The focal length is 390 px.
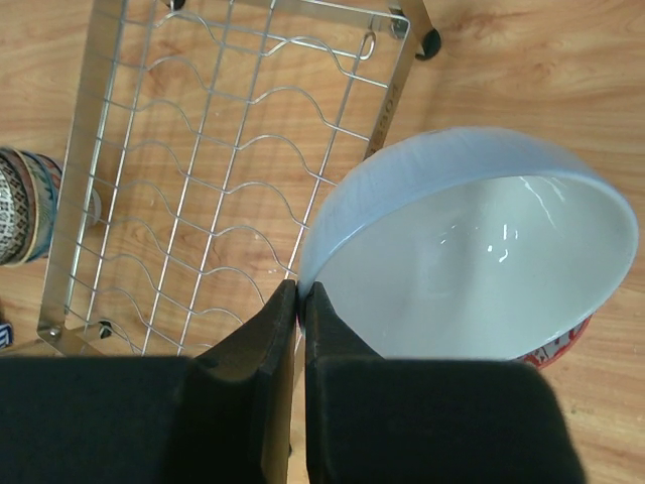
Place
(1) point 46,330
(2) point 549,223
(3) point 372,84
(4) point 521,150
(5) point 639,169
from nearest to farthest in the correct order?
1. (4) point 521,150
2. (2) point 549,223
3. (5) point 639,169
4. (3) point 372,84
5. (1) point 46,330

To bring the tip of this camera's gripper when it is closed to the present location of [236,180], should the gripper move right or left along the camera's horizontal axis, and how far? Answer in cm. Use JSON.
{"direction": "left", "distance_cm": 7.5}

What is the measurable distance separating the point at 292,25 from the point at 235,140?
4.52 inches

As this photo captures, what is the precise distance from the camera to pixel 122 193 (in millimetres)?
448

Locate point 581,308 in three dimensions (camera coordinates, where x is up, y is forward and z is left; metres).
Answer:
(-0.028, 0.158, -0.107)

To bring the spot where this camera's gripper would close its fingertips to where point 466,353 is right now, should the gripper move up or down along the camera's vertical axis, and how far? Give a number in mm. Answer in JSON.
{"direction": "down", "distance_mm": 34}

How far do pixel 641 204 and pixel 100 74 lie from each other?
452 millimetres

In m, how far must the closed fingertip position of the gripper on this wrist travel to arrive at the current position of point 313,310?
0.04

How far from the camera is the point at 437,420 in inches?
1.21

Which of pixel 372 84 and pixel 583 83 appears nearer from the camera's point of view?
pixel 583 83

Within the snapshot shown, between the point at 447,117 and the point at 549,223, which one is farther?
the point at 447,117

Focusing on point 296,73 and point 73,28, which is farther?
point 73,28

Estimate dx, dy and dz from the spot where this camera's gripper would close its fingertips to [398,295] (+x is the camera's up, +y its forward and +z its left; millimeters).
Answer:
(-7, 37, -44)

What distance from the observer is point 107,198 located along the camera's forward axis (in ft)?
1.50

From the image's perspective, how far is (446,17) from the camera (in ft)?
0.96

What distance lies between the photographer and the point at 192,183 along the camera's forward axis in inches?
15.94

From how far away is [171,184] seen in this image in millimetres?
416

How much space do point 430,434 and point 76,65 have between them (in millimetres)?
571

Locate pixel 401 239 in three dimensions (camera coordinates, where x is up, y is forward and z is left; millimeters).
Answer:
(0, 181, -38)

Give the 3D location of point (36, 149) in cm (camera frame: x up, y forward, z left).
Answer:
(11.7, 50.6, 36.9)

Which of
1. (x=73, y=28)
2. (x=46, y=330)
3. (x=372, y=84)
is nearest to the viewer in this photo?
(x=372, y=84)

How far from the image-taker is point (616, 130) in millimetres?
255

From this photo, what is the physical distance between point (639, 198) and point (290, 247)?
26.2 centimetres

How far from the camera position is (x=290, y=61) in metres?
0.35

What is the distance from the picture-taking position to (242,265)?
1.268 ft

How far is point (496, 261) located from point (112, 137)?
437 mm

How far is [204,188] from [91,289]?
0.22 m
